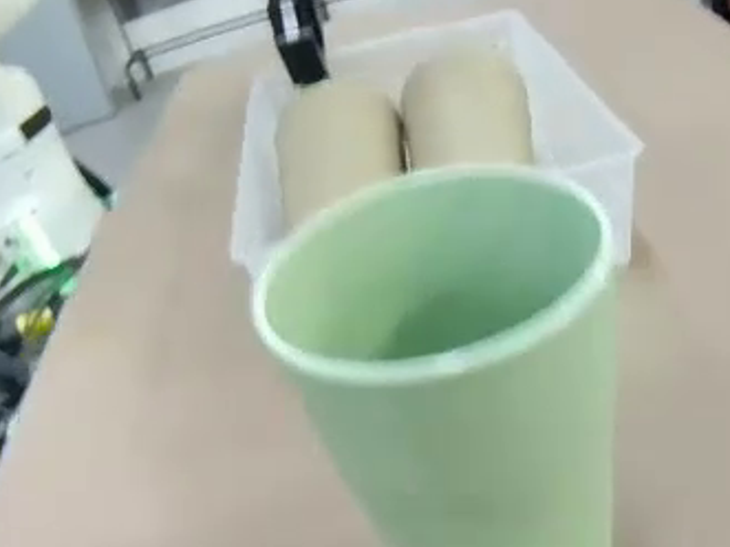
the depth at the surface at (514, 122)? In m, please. 0.449
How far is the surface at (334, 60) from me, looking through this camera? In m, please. 0.616
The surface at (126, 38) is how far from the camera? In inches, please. 157.1
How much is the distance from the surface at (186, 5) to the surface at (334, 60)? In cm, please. 364.3
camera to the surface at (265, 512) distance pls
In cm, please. 34.6
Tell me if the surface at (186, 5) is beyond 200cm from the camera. Yep
